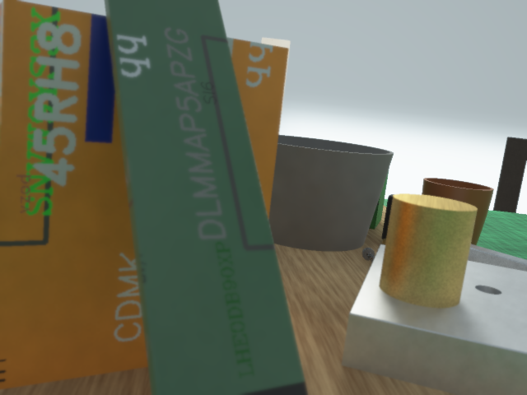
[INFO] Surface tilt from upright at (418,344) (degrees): 0
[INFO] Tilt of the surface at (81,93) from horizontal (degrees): 90
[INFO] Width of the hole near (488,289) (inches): 0.5
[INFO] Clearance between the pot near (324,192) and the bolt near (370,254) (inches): 0.7
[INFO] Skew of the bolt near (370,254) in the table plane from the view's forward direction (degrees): 5
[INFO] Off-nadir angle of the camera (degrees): 80
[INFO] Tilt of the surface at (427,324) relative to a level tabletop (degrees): 0
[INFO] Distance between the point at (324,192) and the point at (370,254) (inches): 2.3
